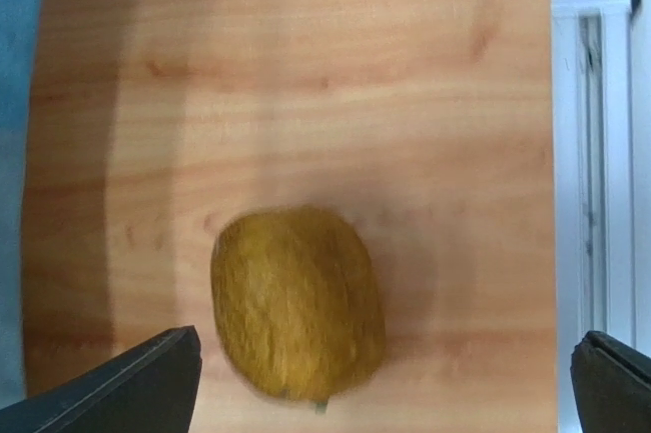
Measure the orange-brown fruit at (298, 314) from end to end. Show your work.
Actual size ~ 6.1 cm
Endpoints: (285, 208), (309, 401)
Apparent size = sqrt((309 - 285)**2 + (401 - 208)**2) = 194 px
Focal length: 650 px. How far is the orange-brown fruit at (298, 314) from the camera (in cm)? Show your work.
Depth = focal length * actual size / apparent size = 650 * 6.1 / 194 = 20.4 cm
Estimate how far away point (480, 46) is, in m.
0.238
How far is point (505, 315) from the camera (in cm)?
23.5
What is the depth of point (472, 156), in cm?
23.8
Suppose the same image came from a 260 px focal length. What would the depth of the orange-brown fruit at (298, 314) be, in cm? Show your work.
Depth = focal length * actual size / apparent size = 260 * 6.1 / 194 = 8.2 cm
